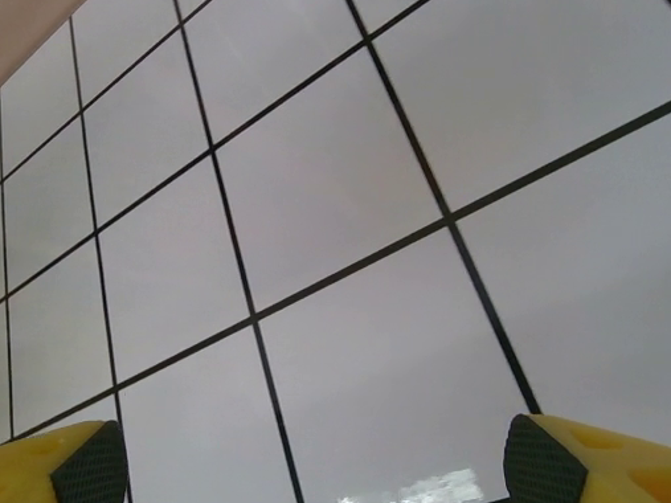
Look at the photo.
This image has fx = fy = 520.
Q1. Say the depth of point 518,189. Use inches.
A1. Close to 7.8 inches.

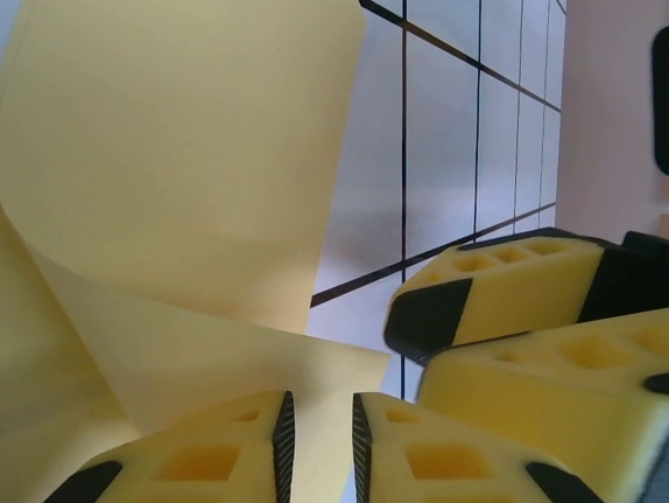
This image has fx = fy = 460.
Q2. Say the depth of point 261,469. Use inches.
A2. Close to 2.5 inches.

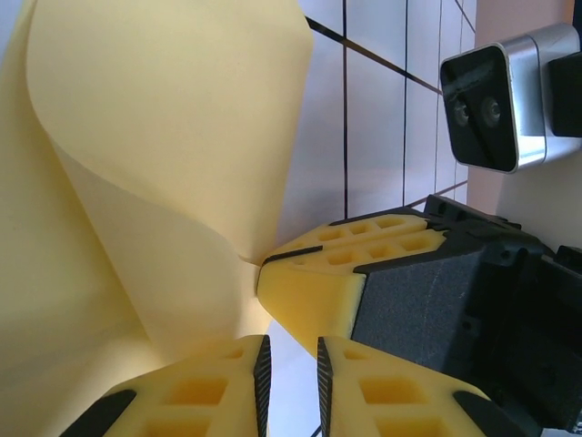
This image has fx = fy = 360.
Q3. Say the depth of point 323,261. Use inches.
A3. Close to 4.7 inches.

